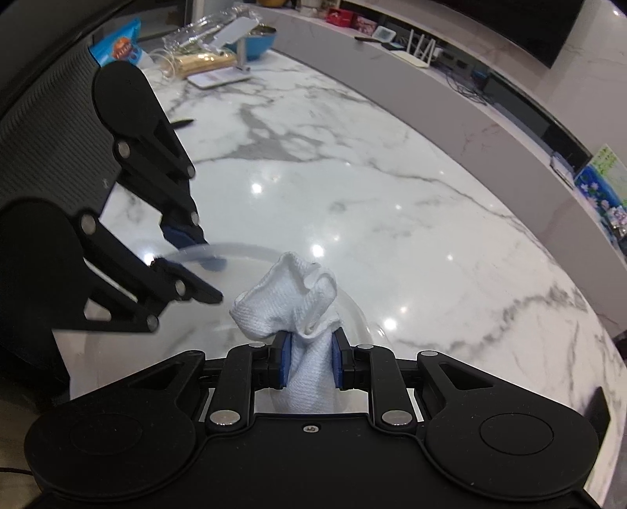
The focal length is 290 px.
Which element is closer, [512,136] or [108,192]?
[108,192]

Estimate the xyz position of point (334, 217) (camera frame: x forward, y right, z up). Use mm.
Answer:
(325, 23, 56)

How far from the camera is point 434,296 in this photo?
29.6 cm

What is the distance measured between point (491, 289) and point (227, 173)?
0.36 metres

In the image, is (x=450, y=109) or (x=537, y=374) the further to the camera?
(x=450, y=109)

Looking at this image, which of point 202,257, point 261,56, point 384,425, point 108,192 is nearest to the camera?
point 384,425

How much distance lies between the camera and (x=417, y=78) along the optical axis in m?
1.23

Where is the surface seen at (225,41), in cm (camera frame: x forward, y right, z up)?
(39.8, -16.0, 41.1)

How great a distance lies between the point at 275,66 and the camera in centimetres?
55.4

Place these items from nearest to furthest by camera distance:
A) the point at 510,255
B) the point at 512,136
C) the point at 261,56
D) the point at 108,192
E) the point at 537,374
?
1. the point at 108,192
2. the point at 537,374
3. the point at 510,255
4. the point at 261,56
5. the point at 512,136

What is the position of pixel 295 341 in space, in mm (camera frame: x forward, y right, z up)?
(124, -8, -32)

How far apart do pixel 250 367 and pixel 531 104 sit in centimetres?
179.2

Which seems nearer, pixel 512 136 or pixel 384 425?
pixel 384 425

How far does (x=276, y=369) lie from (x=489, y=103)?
5.801ft

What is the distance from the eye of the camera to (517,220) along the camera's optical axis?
16.72 inches

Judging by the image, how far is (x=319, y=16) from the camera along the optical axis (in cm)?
149.4

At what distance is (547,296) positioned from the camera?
1.123 feet

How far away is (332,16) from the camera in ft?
4.63

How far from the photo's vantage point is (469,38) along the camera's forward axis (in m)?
1.04

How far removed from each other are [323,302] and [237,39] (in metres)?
0.52

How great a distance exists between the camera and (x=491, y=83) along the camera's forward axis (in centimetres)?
117.5

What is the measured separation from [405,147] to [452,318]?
1.010 ft

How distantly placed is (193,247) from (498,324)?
330mm
